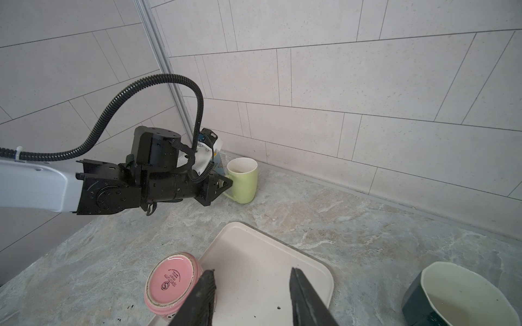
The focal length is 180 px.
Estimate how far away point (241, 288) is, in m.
0.370
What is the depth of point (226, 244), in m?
0.445
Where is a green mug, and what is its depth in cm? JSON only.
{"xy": [242, 181], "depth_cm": 47.3}
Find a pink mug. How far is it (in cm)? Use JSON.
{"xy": [172, 282], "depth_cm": 28.6}
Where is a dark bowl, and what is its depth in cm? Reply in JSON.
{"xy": [457, 296], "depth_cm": 25.0}
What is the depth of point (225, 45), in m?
0.521
